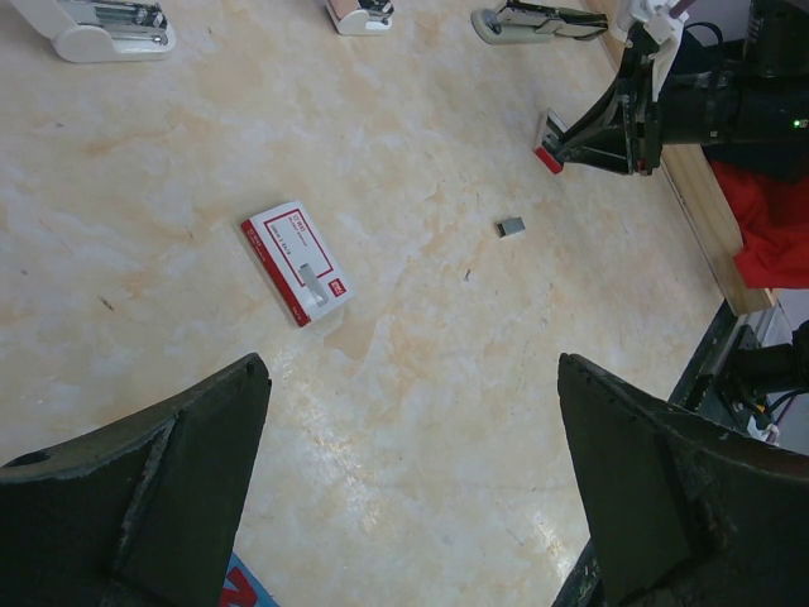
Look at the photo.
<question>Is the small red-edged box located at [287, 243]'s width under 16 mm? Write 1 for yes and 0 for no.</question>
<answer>0</answer>
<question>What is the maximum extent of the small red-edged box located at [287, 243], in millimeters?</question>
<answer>67 mm</answer>
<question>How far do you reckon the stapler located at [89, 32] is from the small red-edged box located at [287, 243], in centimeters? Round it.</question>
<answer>14 cm</answer>
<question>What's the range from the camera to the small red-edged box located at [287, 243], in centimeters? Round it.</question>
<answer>29 cm</answer>
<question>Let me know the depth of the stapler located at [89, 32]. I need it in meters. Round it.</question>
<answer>0.24 m</answer>
